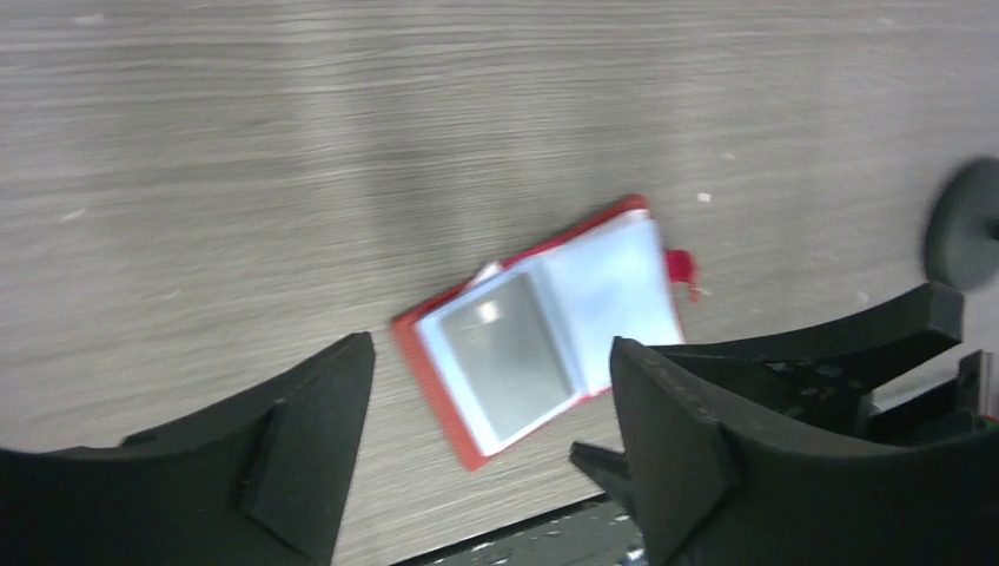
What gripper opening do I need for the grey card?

About 5.3 cm.

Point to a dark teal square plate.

Not in view.

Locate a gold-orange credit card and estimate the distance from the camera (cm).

No gold-orange credit card visible.

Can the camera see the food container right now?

No.

